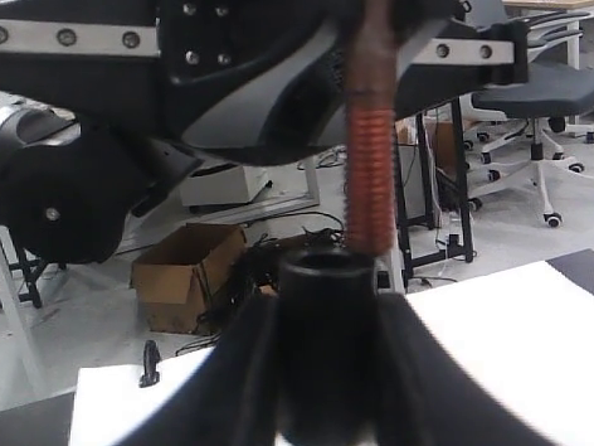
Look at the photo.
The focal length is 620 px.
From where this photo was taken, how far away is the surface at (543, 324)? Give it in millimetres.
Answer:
The surface at (543, 324) sits about 715 millimetres away.
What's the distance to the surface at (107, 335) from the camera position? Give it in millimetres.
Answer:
The depth is 2330 millimetres.
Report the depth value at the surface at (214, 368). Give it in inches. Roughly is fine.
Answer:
Around 4 inches.
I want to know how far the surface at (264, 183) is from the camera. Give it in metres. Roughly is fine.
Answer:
I'd say 3.49 metres.
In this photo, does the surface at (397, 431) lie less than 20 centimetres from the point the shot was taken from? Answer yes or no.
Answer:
Yes.
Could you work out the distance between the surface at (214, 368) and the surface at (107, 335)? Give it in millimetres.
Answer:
About 2369 millimetres apart.
